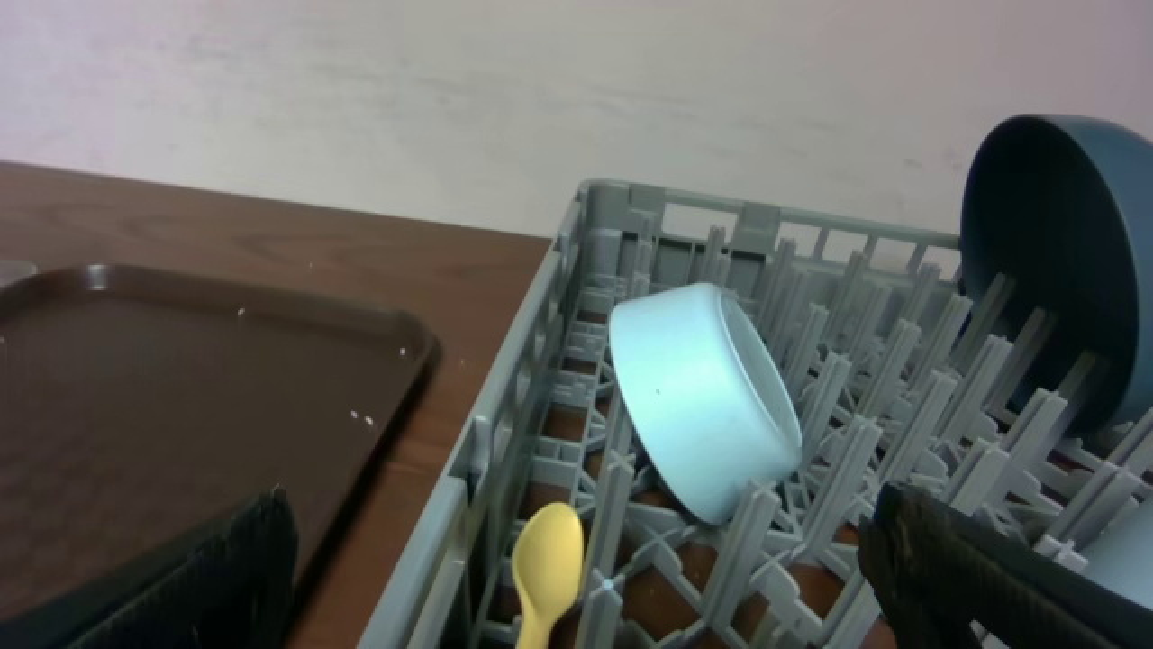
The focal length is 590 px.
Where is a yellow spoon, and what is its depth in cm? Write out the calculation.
Location: (550, 543)
Edges: (514, 575), (581, 575)
Span in the image = 581 − 514 = 67 px
Physical span ≈ 2.9 cm
Distance = focal length × physical span / span in the image = 590 × 2.9 / 67 = 25.5 cm
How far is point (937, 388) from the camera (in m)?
0.29
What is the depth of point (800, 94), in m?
0.53
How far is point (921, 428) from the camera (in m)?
0.30
